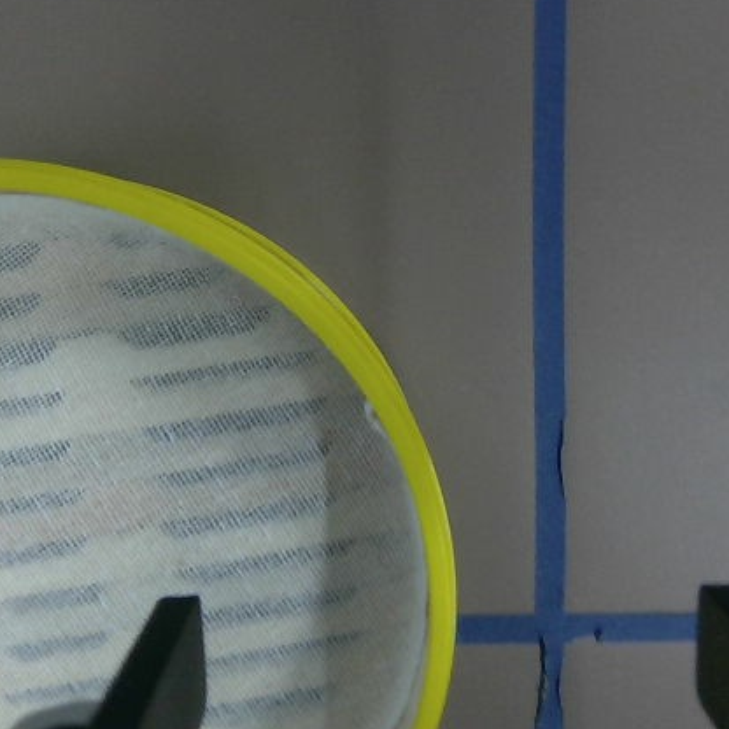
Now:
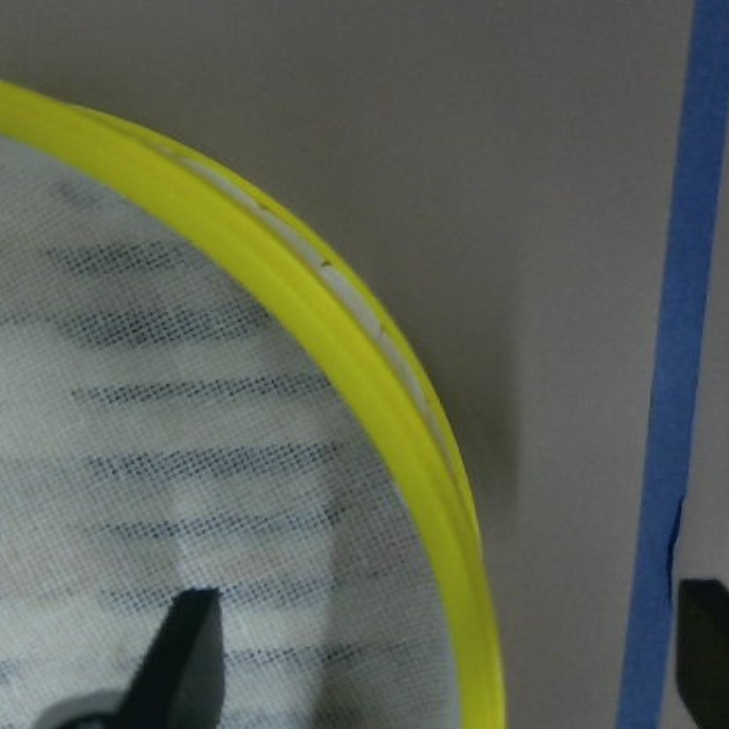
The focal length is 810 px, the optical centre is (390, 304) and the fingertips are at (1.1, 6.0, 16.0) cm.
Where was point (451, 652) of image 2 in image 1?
[416, 531]
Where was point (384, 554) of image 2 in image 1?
[362, 471]
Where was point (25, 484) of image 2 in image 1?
[101, 451]
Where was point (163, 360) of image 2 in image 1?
[195, 351]
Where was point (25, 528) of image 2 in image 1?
[103, 483]
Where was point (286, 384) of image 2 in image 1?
[283, 359]
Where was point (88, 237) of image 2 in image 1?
[135, 270]
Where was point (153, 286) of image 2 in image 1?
[184, 300]
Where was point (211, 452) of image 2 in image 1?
[234, 413]
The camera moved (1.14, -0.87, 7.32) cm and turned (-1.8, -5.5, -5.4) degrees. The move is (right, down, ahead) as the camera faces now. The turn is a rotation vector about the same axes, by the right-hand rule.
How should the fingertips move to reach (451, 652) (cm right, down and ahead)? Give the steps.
Match in image 1: (416, 531)
Lens distortion: small
With the camera's turn undone = (416, 531) rotated by (1.8, 5.5, 5.4) degrees = (473, 510)
Parallax in y = 510 − 652 = -142 px
Pixels from centre = 510 − 304 = 206 px
Depth = (focal length × move down − pixels from centre × move ahead) / parallax = (810 × (-0.87) − 206 × 7.32) / (-142) = (-704.7 − 1507.92) / (-142) = -2212.62 / (-142) = 15.6 cm
Right of the camera = (x − centre x) × depth / focal length = (451 − 390) × 15.6 / 810 = 1.2 cm
Down from the camera = (y − centre y) × depth / focal length = (652 − 304) × 15.6 / 810 = 6.7 cm
From the fingertips = (right, down, depth) − fingertips = (1.2, 6.7, 15.6) − (1.1, 6.0, 16.0) = (0.1, 0.7, -0.4) cm
Would closing now pinch that exact spot? yes
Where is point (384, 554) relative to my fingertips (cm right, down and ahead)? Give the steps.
Match in image 1: (362, 471)
Lens distortion: small
With the camera's turn undone = (362, 471) rotated by (1.8, 5.5, 5.4) degrees = (425, 445)
Parallax in y = 445 − 554 = -109 px
Pixels from centre = 445 − 304 = 141 px
Depth = (focal length × move down − pixels from centre × move ahead) / parallax = (810 × (-0.87) − 141 × 7.32) / (-109) = (-704.7 − 1032.12) / (-109) = -1736.82 / (-109) = 15.9 cm
Right of the camera = (x − centre x) × depth / focal length = (384 − 390) × 15.9 / 810 = -0.1 cm
Down from the camera = (y − centre y) × depth / focal length = (554 − 304) × 15.9 / 810 = 4.9 cm
From the fingertips = (right, down, depth) − fingertips = (-0.1, 4.9, 15.9) − (1.1, 6.0, 16.0) = (-1.2, -1.1, -0.1) cm
Would closing now pinch that exact spot? maybe
